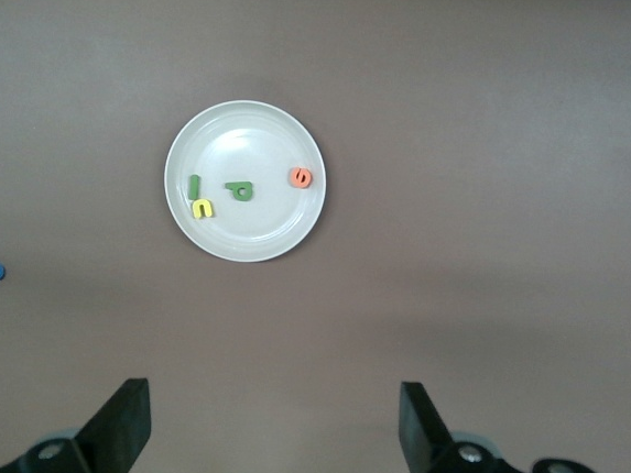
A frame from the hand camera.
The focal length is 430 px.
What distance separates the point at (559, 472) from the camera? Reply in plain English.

In camera coordinates, the point at (559, 472) has a depth of 96 mm.

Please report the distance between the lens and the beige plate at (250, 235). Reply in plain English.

Relative to the camera, the beige plate at (250, 235) sits at a depth of 554 mm.

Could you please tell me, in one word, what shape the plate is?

Round

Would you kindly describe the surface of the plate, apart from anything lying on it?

It is smooth, plain and glossy, with a bright reflection near the top.

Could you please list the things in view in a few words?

White plate, colourful letters, dark gripper fingers, partly visible blue object

